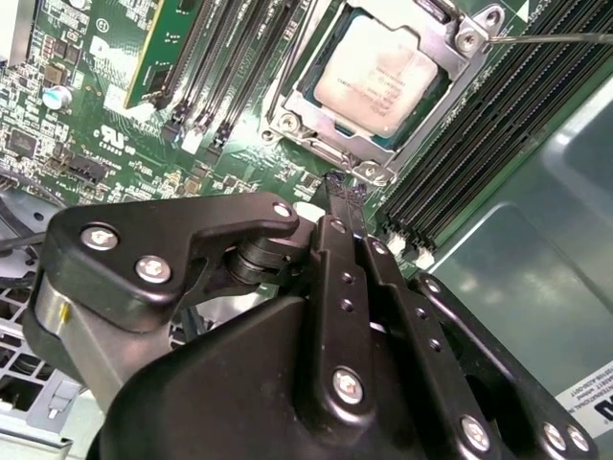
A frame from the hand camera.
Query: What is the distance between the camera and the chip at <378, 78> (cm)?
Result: I'd say 16.3 centimetres.
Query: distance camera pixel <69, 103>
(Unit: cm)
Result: Roughly 17.6 centimetres from the viewpoint.
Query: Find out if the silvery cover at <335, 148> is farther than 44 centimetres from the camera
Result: nope
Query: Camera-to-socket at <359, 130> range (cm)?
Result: Roughly 17.7 centimetres.
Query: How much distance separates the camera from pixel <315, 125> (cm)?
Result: Roughly 17.5 centimetres.
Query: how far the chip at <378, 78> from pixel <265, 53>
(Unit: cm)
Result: 5.0 centimetres or so.
